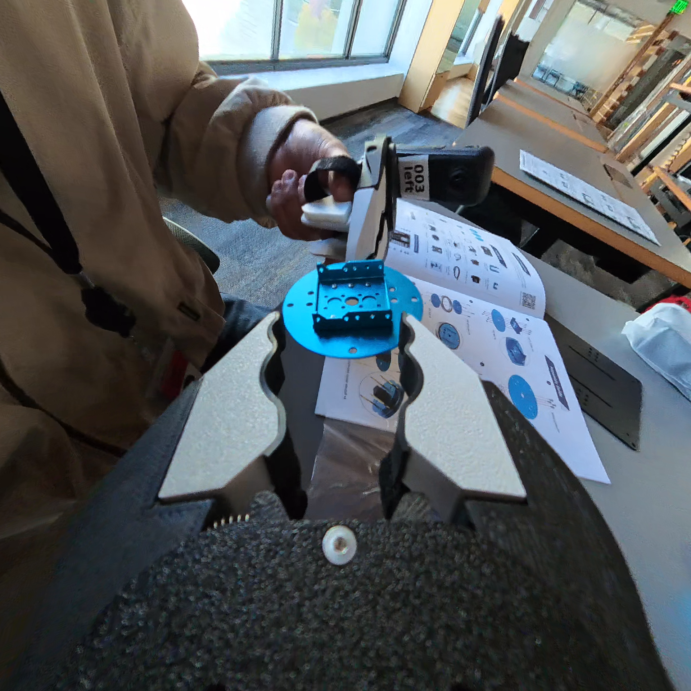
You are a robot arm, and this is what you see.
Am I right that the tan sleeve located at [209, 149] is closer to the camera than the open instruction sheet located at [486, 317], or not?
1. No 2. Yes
2. Yes
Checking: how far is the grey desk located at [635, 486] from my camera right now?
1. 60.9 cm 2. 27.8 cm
2. 27.8 cm
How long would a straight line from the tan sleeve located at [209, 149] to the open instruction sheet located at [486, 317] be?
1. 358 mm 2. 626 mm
1. 358 mm
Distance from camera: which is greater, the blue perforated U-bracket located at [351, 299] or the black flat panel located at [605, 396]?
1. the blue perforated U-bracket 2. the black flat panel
2. the black flat panel
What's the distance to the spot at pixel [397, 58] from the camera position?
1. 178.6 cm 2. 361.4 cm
2. 361.4 cm
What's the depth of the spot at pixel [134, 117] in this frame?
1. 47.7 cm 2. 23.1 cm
2. 23.1 cm
